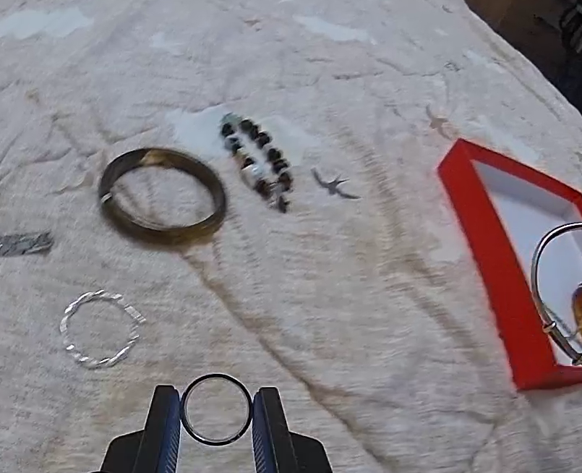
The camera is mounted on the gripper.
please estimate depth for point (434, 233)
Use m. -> 0.321m from the camera.
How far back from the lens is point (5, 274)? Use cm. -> It's 19.6cm away.
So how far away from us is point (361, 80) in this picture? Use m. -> Somewhere near 0.461m.
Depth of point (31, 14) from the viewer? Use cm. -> It's 37.6cm away.
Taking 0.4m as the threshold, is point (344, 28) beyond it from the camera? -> Yes.
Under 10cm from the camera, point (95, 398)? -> No.
